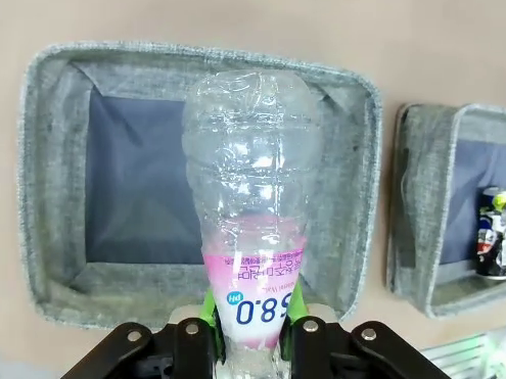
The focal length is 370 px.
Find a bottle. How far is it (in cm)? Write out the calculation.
Position in the image: (253, 136)
Endpoints: (197, 212), (307, 212)
Span in the image = 307 − 197 = 110 px
Physical span ≈ 3.4 cm
Depth = focal length × physical span / span in the image = 370 × 3.4 / 110 = 11.4 cm
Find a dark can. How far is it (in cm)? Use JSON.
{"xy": [498, 202], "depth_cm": 36.7}
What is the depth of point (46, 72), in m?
0.259
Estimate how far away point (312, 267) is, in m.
0.365
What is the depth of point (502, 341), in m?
0.634
